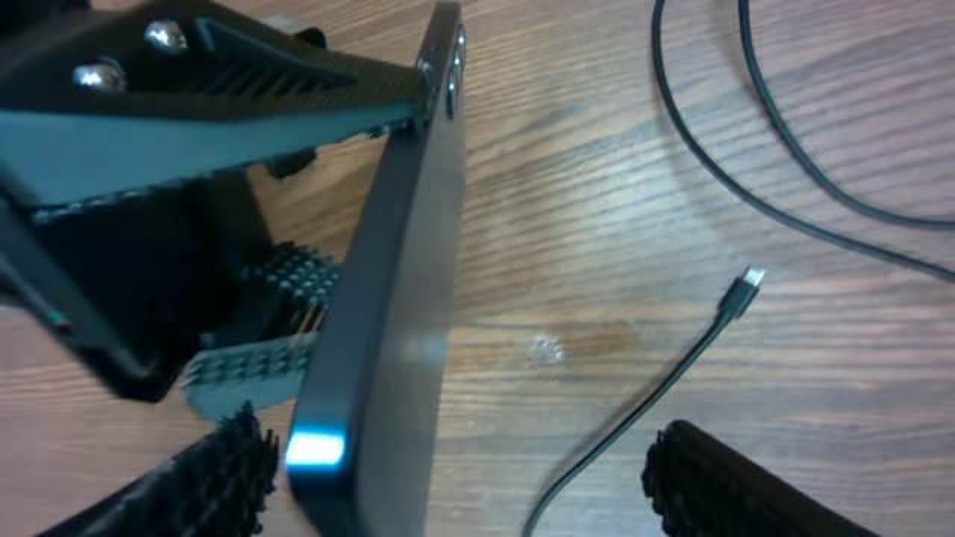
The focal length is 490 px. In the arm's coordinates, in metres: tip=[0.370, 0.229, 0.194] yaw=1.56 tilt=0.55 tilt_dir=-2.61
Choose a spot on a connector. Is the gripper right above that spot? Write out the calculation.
Connector: pixel (743, 290)
Going straight down, the gripper lands at: (472, 444)
Offset right in the picture ≈ 0.087 m
Offset up in the picture ≈ 0.028 m
Picture right, in the arm's axes = (cos(yaw), sin(yaw)) = (cos(1.56), sin(1.56)) = (0.011, 1.000)
Picture up, in the arm's axes = (-sin(yaw), cos(yaw)) = (-1.000, 0.011)
Move = offset right × picture right + offset up × picture up = 0.087 × (0.011, 1.000) + 0.028 × (-1.000, 0.011) = (-0.027, 0.087) m
New position = tip + move = (0.370, 0.229) + (-0.027, 0.087) = (0.343, 0.316) m
Length of the move = √((-0.027)² + 0.087²) = 0.091 m
Lined up (within 0.02 m)? 0.091 ≥ 0.02, so no
